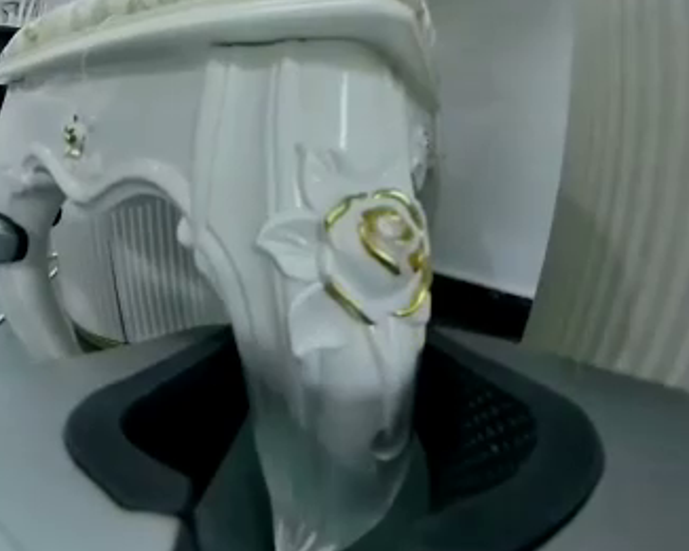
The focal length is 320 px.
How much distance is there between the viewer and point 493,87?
475 millimetres

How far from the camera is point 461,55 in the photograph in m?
0.48

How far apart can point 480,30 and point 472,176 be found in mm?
281

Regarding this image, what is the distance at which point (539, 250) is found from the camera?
0.55m

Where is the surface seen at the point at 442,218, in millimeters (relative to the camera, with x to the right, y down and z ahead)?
(203, -111, 634)

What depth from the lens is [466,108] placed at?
0.52 metres

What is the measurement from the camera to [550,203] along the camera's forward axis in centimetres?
50.9

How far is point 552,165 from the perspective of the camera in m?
0.48

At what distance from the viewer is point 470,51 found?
465 mm

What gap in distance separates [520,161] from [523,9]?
28.1 centimetres

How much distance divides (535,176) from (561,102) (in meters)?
0.14

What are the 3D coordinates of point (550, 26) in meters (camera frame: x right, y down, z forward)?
(0.372, -0.397, 0.377)

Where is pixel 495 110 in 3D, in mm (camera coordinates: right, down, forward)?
(284, -284, 492)

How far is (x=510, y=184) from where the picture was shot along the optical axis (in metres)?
0.54

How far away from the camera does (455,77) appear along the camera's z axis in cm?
50.1
